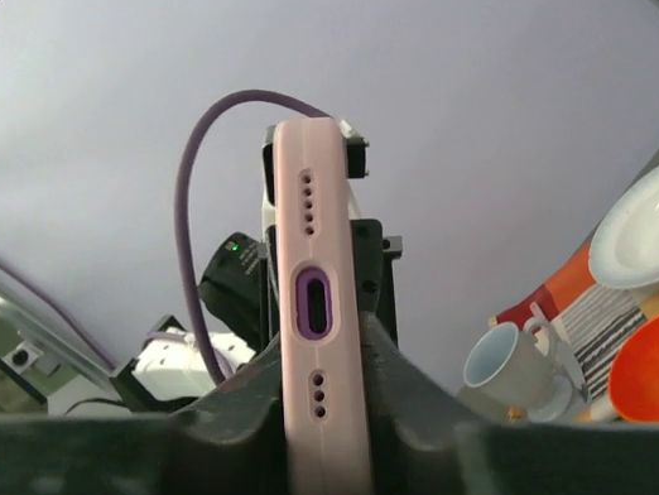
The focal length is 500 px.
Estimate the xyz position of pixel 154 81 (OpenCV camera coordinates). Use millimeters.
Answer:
(-269, -256, 773)

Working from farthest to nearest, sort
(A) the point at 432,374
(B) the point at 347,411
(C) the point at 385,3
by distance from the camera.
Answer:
1. (A) the point at 432,374
2. (C) the point at 385,3
3. (B) the point at 347,411

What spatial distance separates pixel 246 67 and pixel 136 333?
468 mm

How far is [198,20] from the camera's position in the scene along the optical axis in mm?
756

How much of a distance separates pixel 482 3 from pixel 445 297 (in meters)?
0.456

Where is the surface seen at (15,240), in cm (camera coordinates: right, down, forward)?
(-51.3, -1.1, 82.3)

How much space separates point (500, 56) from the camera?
0.746 metres

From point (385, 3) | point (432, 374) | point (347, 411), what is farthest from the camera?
point (432, 374)

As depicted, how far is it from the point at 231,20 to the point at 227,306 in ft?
1.855

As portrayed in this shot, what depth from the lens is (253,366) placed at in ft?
0.327

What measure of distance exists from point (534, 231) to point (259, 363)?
0.759 m

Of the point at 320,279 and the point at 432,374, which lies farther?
the point at 432,374

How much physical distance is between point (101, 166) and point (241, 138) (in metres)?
0.233

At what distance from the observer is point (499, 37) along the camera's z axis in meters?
0.742

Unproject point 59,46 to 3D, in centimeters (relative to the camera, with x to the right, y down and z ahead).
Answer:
(-41.2, -30.8, 77.2)

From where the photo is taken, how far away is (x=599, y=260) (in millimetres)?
580

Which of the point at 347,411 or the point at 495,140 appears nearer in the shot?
the point at 347,411

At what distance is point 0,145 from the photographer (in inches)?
31.53

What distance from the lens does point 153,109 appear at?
78.0 centimetres

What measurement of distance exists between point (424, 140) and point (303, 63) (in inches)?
8.66

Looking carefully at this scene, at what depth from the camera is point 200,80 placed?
2.528ft

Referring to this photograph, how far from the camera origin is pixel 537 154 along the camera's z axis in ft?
2.500

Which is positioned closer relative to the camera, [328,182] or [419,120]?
[328,182]
